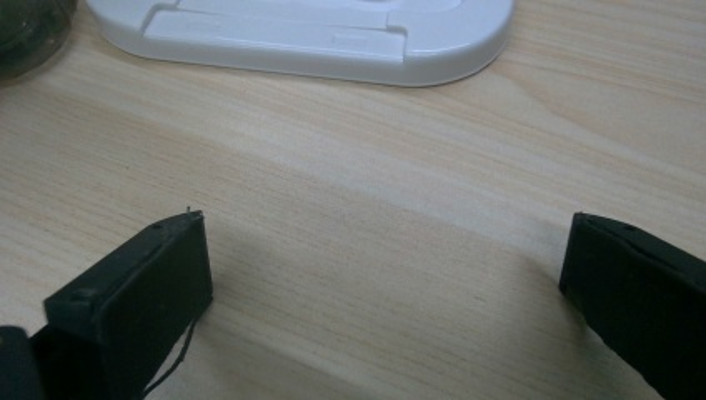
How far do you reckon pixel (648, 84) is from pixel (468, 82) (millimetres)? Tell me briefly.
About 65 mm.
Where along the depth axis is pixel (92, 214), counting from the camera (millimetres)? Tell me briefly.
Roughly 108 mm from the viewpoint.
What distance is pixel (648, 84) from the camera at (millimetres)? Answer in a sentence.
That's 130 mm.
